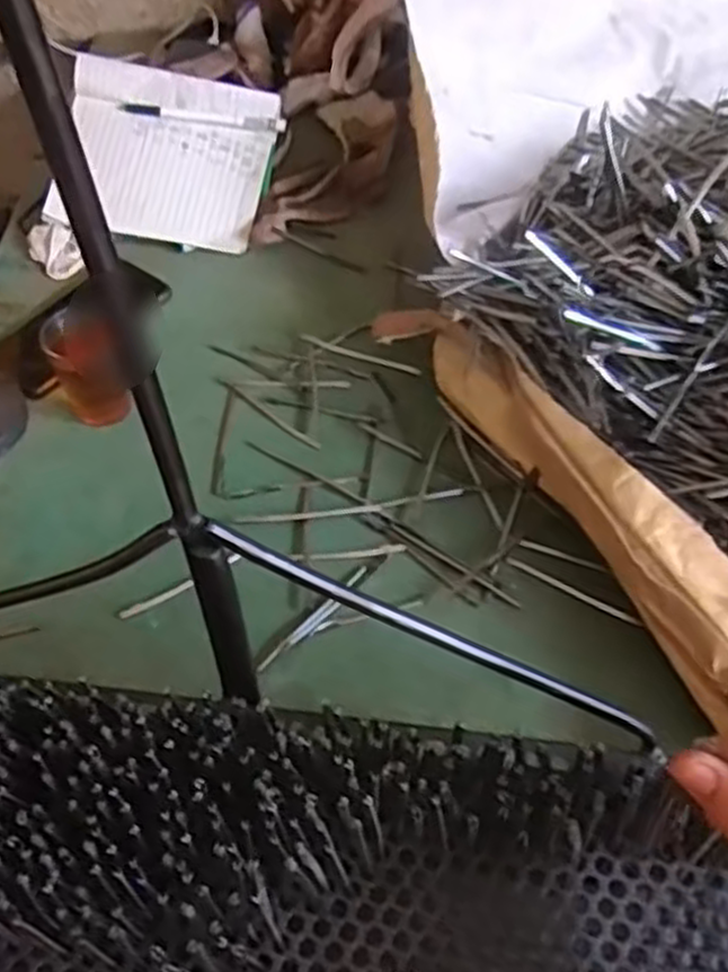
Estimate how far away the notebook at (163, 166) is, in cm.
81.2
